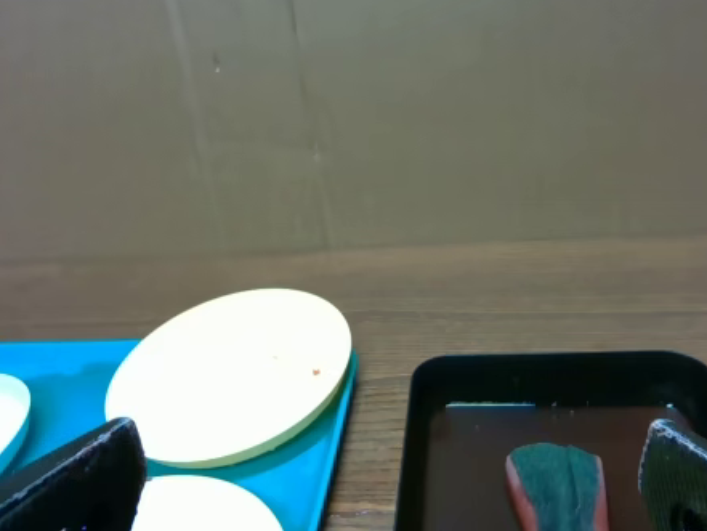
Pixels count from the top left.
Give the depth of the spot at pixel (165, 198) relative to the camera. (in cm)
68.4 cm
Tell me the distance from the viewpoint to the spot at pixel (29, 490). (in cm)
7.0 cm
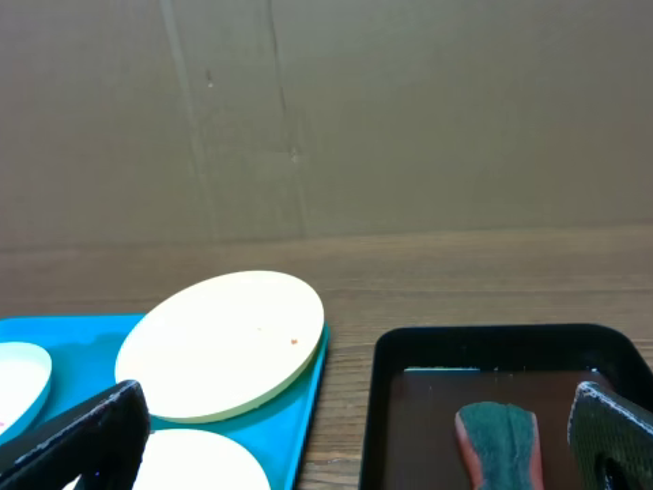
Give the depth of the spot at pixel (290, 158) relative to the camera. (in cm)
62.4 cm
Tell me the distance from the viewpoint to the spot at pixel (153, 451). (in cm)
31.3 cm
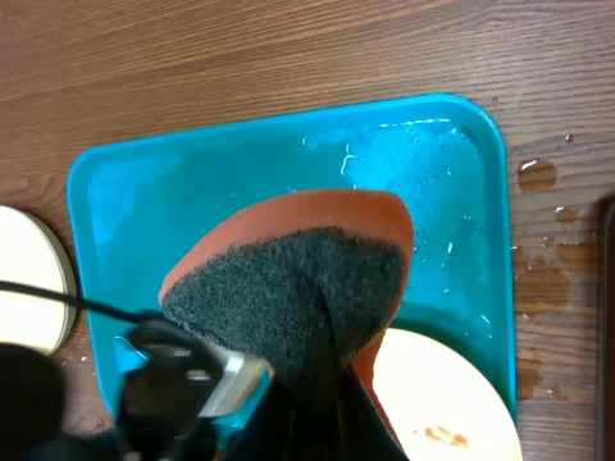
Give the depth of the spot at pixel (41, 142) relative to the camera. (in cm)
45.7 cm
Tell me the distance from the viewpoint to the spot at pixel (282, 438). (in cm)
6.1 cm
